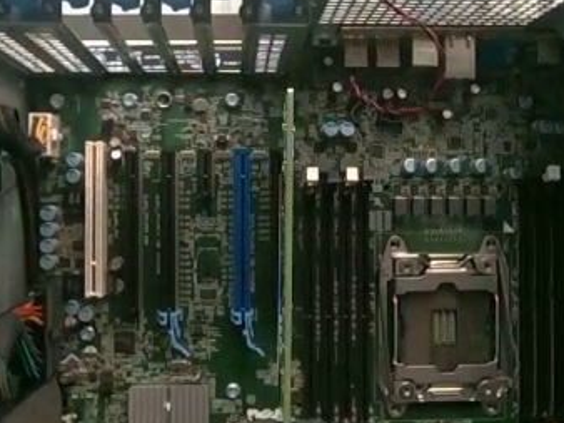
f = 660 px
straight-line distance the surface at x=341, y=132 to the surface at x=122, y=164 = 125 mm
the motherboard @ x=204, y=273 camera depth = 374 mm
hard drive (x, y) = not visible
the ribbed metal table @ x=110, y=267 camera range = can't see any ribbed metal table
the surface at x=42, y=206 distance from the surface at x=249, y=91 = 135 mm
